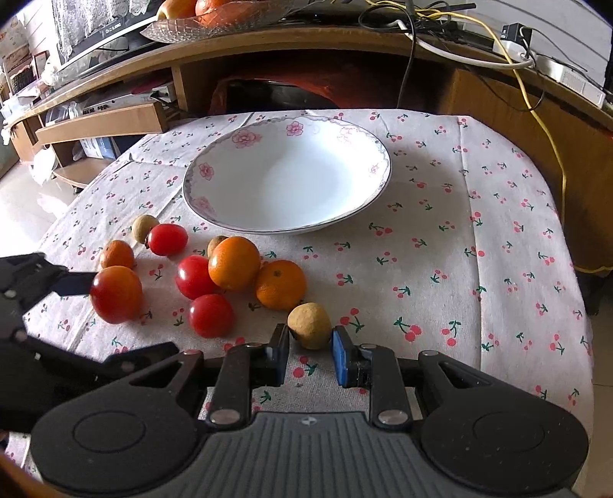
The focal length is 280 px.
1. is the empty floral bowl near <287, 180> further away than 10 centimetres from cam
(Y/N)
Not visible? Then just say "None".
Y
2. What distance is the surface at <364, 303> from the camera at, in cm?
18.4 centimetres
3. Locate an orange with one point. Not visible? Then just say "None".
<281, 284>
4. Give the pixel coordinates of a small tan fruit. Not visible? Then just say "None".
<309, 324>
